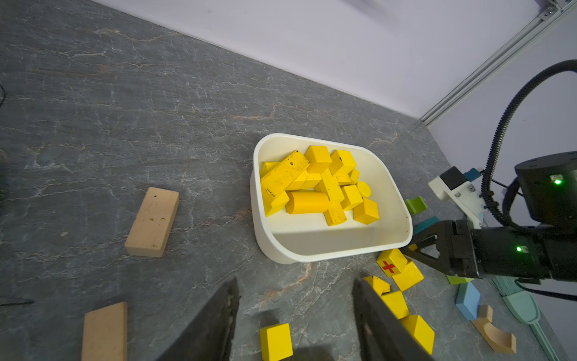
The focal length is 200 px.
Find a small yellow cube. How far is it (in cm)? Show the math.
Pixel: (275, 341)
Edge pixels: (261, 344), (291, 340)
Size in pixels = √((291 − 261)² + (344 − 340)²) = 30 px
True size ≈ 3.0 cm
Distance = focal length × true size ÷ size in pixels = 200 × 3.0 ÷ 30 = 20.0 cm
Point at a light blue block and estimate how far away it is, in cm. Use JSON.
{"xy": [467, 296], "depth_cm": 35.8}
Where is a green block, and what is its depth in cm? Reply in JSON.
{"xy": [415, 205], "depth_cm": 41.7}
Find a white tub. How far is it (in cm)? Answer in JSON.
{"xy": [293, 237], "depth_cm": 28.6}
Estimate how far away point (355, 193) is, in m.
0.340
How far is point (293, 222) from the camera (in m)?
0.299
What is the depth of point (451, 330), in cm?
32.5
